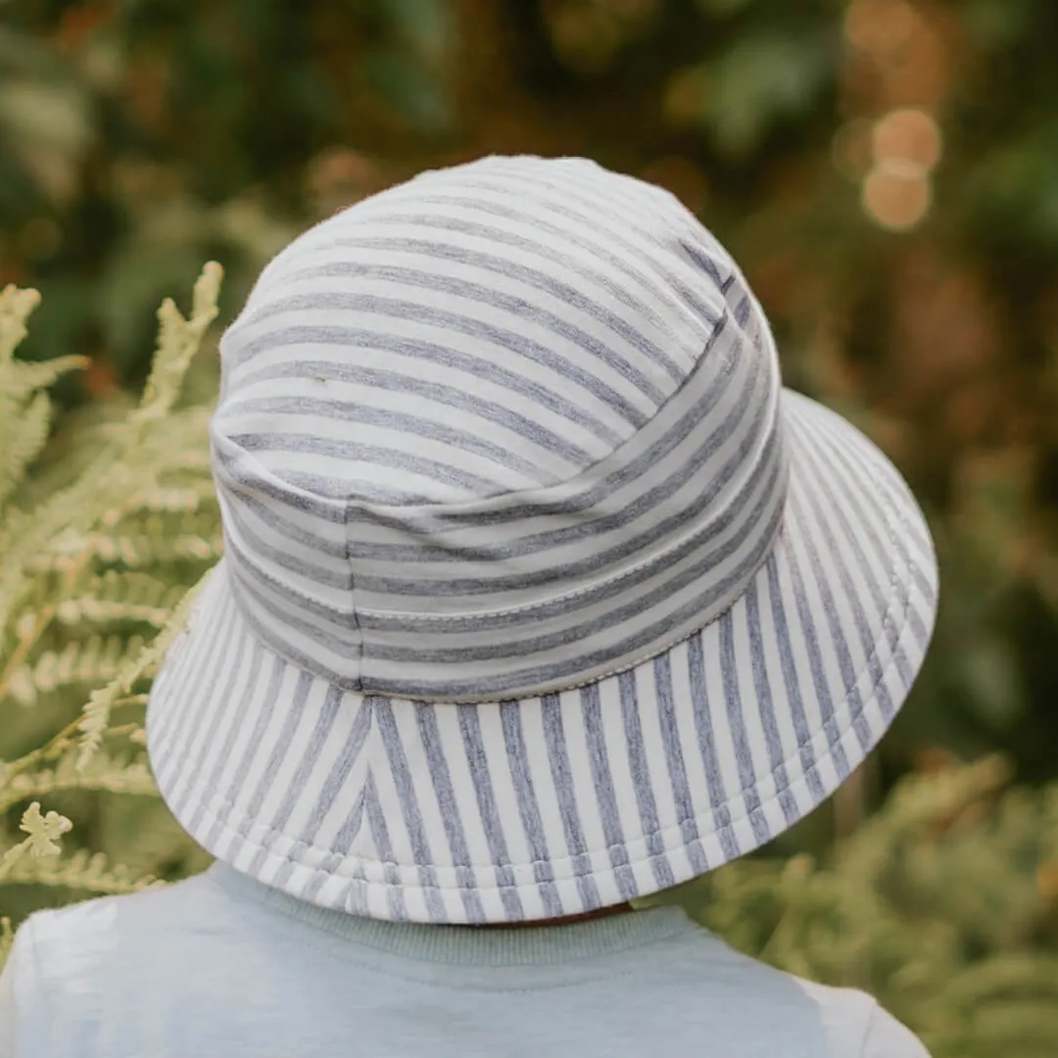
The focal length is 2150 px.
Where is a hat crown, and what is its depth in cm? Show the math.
Location: (495, 433)
Endpoints: (228, 552), (762, 318)
Apparent size = sqrt((762 - 228)^2 + (552 - 318)^2) = 583 px
Physical size: about 18.0 cm
Depth = focal length * physical size / apparent size = 2150 * 18.0 / 583 = 66.4 cm
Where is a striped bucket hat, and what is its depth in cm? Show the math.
Location: (528, 565)
Endpoints: (380, 914), (676, 206)
Apparent size = sqrt((676 - 380)^2 + (914 - 206)^2) = 767 px
Physical size: about 24.0 cm
Depth = focal length * physical size / apparent size = 2150 * 24.0 / 767 = 67.3 cm
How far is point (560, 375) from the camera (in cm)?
65.2
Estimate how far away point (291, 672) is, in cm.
68.8
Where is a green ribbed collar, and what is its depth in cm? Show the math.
Location: (473, 937)
Endpoints: (207, 874), (701, 937)
Apparent size = sqrt((701 - 207)^2 + (937 - 874)^2) = 498 px
Physical size: about 15.7 cm
Depth = focal length * physical size / apparent size = 2150 * 15.7 / 498 = 67.8 cm
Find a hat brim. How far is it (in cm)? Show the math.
Location: (576, 745)
Endpoints: (195, 835), (930, 623)
Apparent size = sqrt((930 - 195)^2 + (835 - 623)^2) = 765 px
Physical size: about 24.3 cm
Depth = focal length * physical size / apparent size = 2150 * 24.3 / 765 = 68.3 cm
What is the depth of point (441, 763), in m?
0.666
